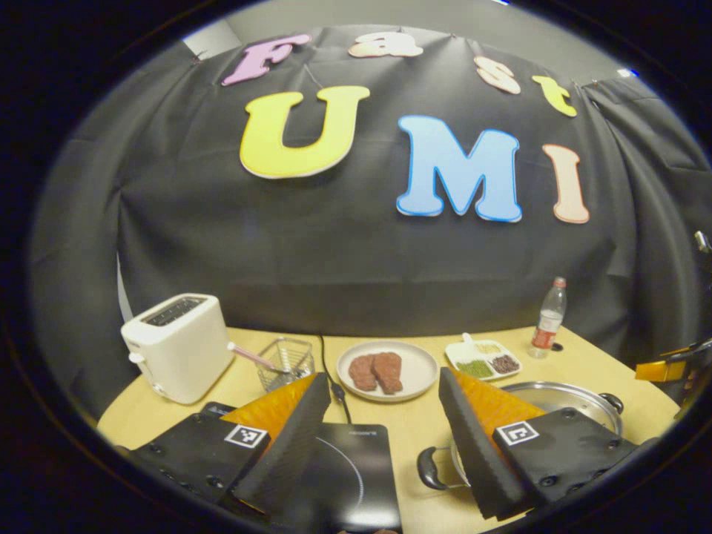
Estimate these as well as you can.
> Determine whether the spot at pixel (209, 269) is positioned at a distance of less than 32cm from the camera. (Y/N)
N
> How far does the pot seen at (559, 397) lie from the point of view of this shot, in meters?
0.234m
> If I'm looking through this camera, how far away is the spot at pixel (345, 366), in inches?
19.3in
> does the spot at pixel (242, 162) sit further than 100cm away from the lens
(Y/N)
N
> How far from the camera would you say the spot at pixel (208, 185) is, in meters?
0.550m
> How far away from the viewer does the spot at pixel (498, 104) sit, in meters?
0.495m
